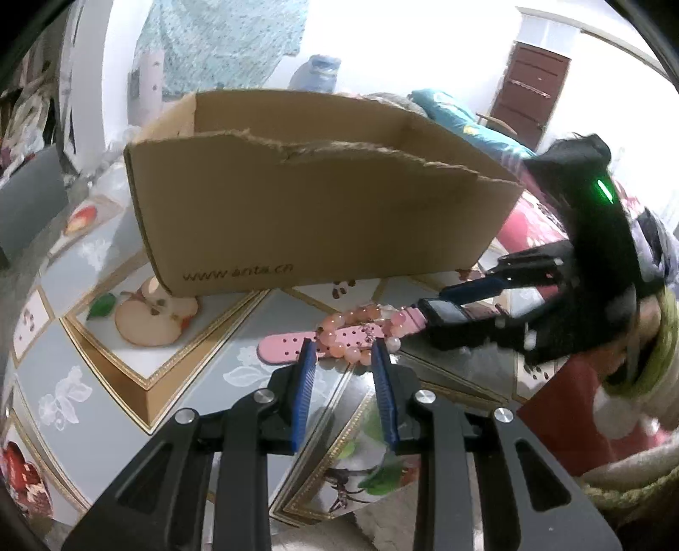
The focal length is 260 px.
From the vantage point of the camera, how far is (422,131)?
0.291 m

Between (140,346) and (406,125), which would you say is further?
(406,125)

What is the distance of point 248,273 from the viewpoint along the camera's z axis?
0.545ft

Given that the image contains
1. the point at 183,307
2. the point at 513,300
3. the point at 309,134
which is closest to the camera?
the point at 183,307

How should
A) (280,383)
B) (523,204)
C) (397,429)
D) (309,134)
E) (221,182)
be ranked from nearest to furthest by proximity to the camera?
1. (397,429)
2. (280,383)
3. (221,182)
4. (309,134)
5. (523,204)

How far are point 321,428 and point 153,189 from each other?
0.154m

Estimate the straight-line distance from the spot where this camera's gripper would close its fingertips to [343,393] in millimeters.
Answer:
34

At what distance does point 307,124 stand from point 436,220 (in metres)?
0.238

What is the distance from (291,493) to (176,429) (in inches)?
3.22

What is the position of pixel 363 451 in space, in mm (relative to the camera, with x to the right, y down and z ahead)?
(14, 93, 125)

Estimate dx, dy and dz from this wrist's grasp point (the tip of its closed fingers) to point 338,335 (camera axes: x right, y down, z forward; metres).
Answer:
(0.000, -0.002, 0.036)

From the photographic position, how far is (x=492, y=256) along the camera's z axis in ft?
0.946

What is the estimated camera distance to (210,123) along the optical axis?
0.256 meters

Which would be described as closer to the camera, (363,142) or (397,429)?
(397,429)

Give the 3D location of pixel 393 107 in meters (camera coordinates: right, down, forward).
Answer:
(0.079, -0.262, 0.311)

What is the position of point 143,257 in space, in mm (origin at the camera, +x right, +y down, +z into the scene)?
(-168, -24, 177)

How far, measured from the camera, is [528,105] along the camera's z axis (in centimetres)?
172.2

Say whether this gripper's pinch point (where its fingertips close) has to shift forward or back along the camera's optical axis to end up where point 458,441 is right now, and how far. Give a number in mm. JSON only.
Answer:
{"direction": "back", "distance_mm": 74}

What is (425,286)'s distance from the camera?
0.228 m

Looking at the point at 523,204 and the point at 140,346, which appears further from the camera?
the point at 523,204

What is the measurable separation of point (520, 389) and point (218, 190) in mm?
263

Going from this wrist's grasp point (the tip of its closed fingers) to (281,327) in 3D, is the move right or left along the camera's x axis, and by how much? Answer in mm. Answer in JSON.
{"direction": "left", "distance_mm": 38}

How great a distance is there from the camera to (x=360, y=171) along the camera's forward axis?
131 mm

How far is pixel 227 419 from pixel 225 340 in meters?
0.095

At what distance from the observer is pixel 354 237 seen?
171 mm

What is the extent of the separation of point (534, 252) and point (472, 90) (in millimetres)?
3027

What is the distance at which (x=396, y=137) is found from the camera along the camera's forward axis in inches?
13.58
